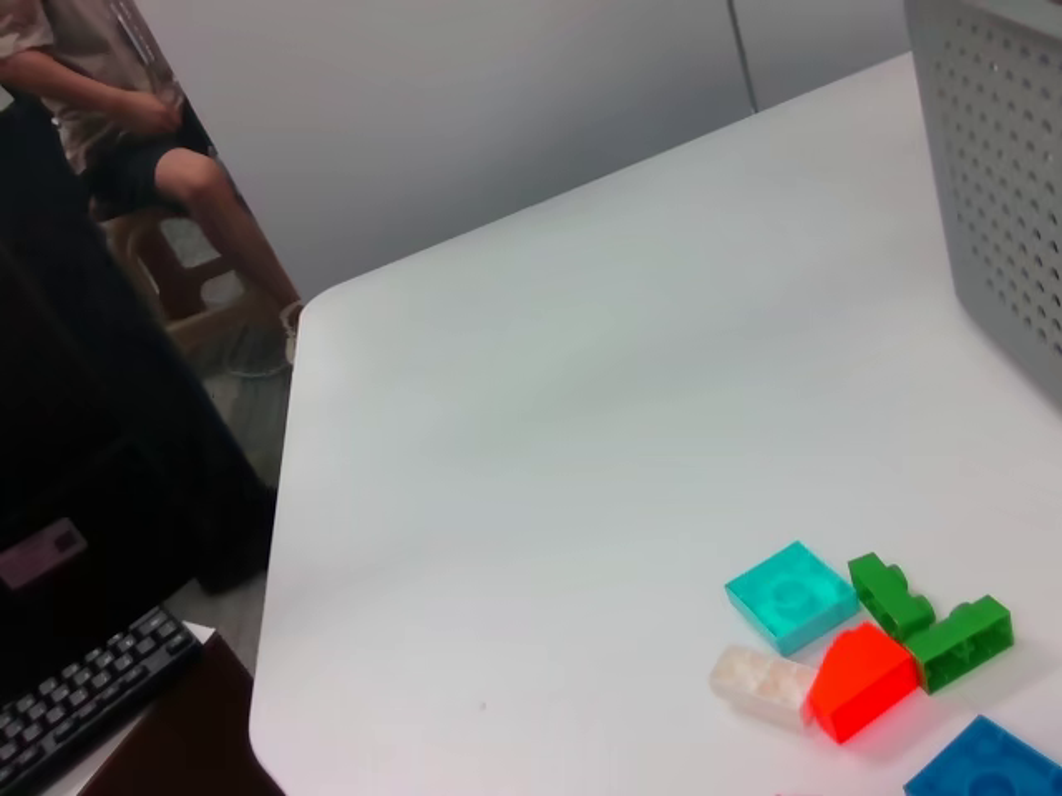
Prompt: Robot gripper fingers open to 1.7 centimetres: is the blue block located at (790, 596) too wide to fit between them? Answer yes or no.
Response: Yes.

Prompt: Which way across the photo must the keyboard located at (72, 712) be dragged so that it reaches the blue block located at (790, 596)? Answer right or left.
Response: right

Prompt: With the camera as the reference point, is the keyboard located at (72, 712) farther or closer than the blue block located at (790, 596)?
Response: farther

